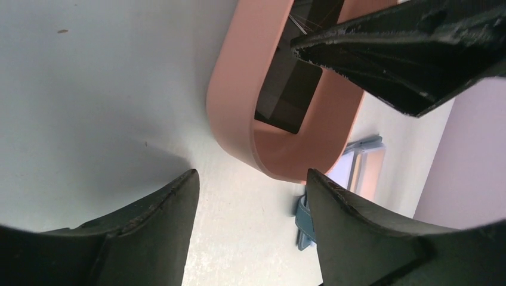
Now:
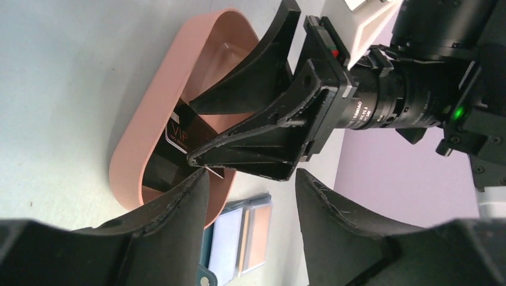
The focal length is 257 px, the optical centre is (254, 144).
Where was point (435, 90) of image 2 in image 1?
moved
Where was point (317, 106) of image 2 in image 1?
moved
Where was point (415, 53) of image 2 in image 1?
out of view
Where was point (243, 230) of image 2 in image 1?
[353, 177]
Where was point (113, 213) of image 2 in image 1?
[225, 155]
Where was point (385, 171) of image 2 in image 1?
out of view
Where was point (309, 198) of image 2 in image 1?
on the gripper
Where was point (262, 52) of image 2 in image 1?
out of view
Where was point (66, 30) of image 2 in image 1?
out of view
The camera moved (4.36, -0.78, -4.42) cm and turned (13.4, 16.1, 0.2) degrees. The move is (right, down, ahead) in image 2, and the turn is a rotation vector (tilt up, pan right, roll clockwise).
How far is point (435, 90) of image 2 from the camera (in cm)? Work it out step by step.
Same point in image 1: it moved, so can't triangulate
Depth by eye: about 18.7 cm
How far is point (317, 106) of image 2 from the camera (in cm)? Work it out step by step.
Same point in image 1: it moved, so can't triangulate
Depth by eye: about 14.9 cm
